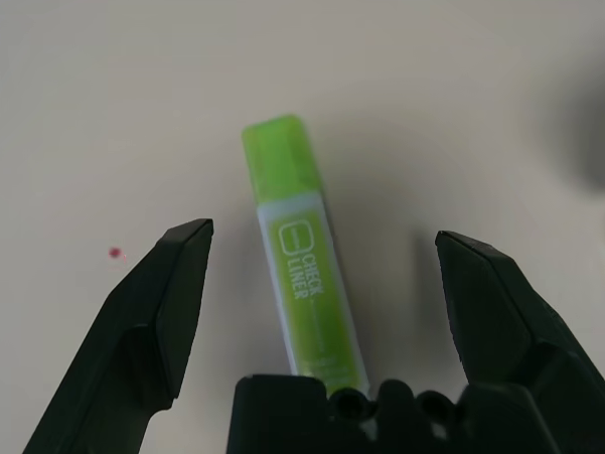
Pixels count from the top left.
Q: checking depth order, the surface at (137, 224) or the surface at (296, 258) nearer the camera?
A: Weighing the surface at (137, 224) against the surface at (296, 258) for camera distance, the nearer is the surface at (296, 258).
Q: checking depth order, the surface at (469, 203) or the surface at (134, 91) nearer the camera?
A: Weighing the surface at (469, 203) against the surface at (134, 91) for camera distance, the nearer is the surface at (469, 203).
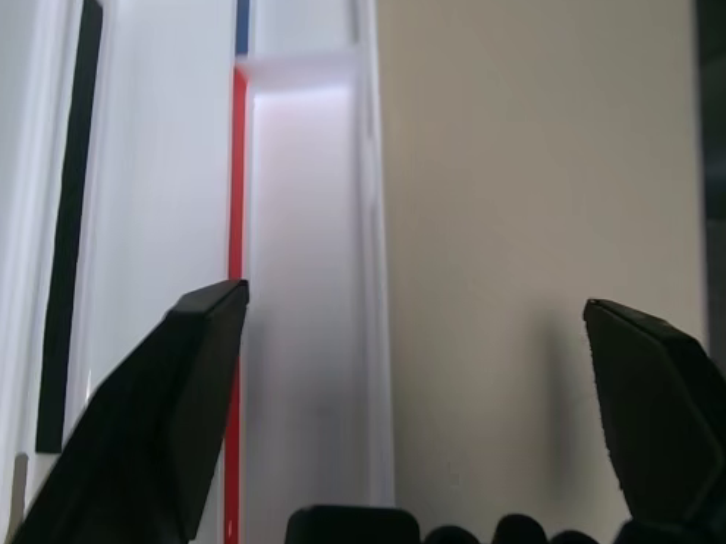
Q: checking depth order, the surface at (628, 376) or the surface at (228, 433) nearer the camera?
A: Weighing the surface at (628, 376) against the surface at (228, 433) for camera distance, the nearer is the surface at (628, 376).
